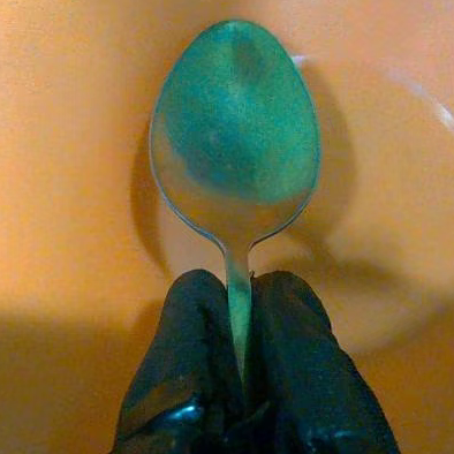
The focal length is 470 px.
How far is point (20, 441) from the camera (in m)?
0.086
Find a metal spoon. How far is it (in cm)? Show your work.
Location: (235, 127)
Opposite edges: (184, 222), (320, 162)
Size in the image = √((320 - 184)² + (222 - 162)²) = 149 px
Real size ≈ 4.0 cm
Distance from the camera = focal length · real size / size in the image = 470 · 4.0 / 149 = 12.6 cm
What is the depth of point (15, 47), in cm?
10.0
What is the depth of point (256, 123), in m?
0.120
